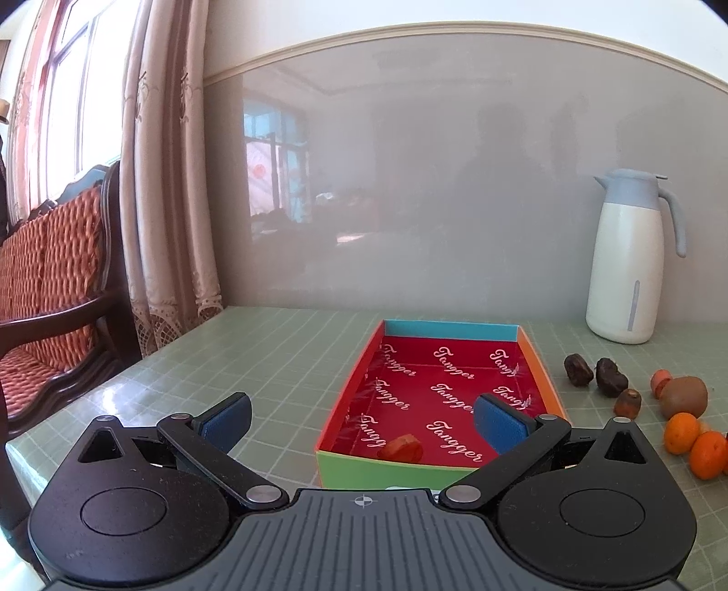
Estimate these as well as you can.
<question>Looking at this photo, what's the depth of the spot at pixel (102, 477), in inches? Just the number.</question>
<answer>2.1</answer>
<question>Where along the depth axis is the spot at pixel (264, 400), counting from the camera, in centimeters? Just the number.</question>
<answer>34.7</answer>
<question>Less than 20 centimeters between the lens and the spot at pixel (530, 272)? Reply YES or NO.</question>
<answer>NO</answer>
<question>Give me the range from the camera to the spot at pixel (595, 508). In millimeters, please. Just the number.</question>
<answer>47</answer>
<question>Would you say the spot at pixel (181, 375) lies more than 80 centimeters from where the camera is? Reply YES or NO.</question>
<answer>NO</answer>
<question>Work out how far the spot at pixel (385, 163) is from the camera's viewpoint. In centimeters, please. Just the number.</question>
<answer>56.3</answer>
